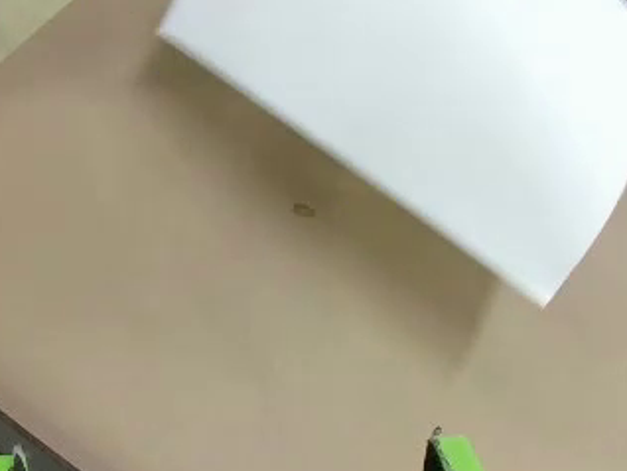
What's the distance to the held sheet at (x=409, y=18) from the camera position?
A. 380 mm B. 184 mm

A.

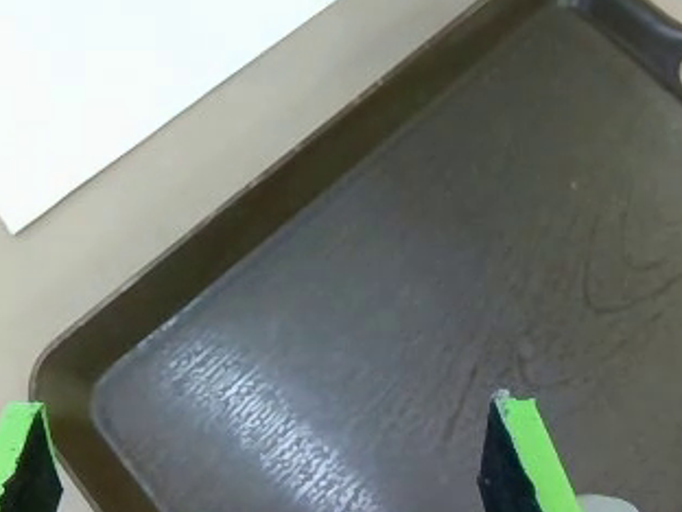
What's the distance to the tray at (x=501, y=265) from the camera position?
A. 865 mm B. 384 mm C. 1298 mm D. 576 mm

B.

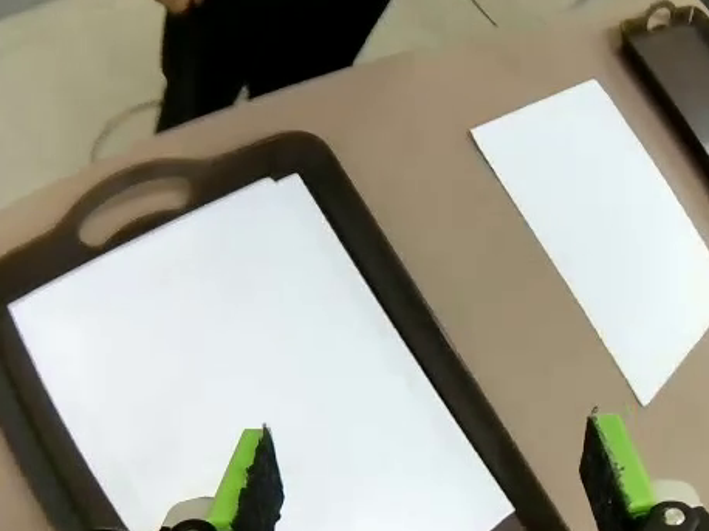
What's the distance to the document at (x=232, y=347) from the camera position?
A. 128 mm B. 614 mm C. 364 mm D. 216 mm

C.

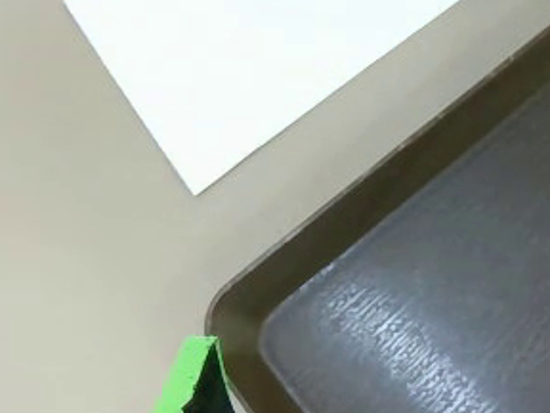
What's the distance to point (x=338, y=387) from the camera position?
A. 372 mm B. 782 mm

A.

